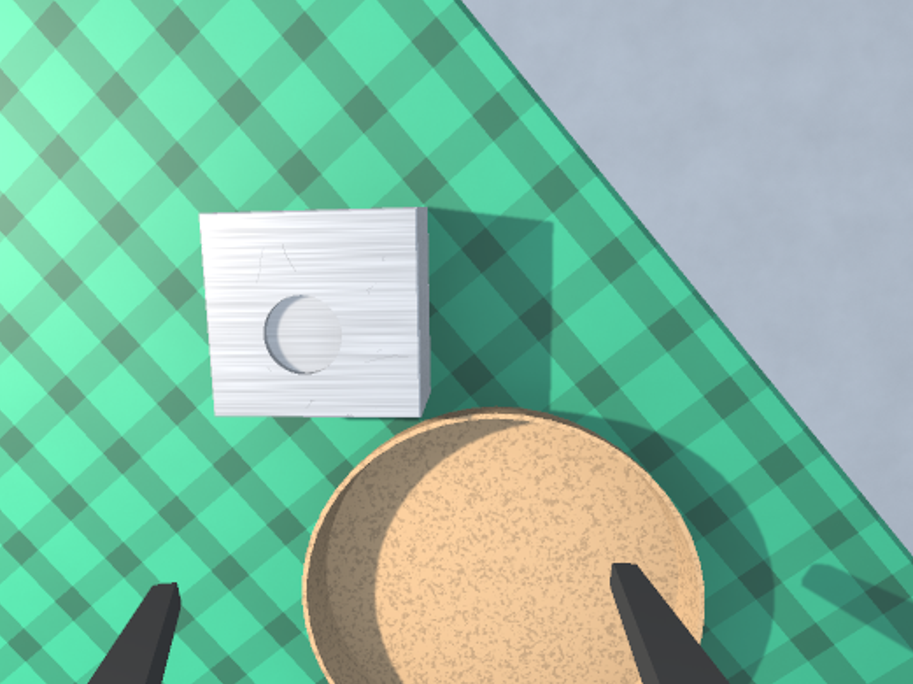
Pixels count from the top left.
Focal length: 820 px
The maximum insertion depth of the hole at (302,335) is 0.3 cm.
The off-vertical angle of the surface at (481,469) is 90 deg.
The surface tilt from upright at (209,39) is 90 deg.
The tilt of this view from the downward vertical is 10 deg.
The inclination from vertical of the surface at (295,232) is 90 deg.
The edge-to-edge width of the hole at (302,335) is 2.4 cm.
